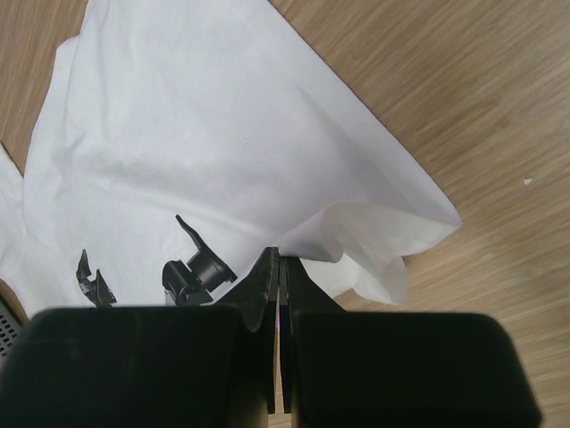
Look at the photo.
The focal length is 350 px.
Of point [459, 88] and point [329, 385], nearest the camera position is point [329, 385].
Going straight from point [553, 73] to point [477, 108] covers 3.5cm.
Judging by eye, point [86, 222] is 41.4cm from the camera.
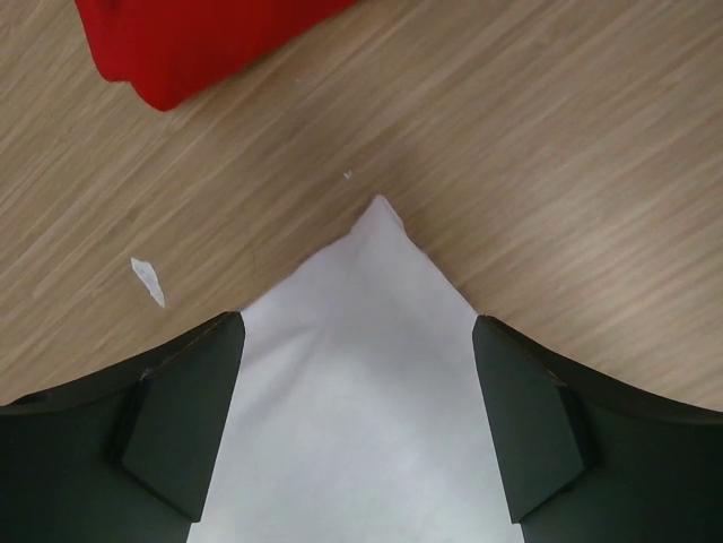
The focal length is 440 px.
Of point [206, 451] and point [268, 141], nearest the camera position is point [206, 451].
Going straight from point [34, 26] to point [464, 119] covers 21.1cm.
Judging by eye, point [464, 119] is 18.4cm from the camera.
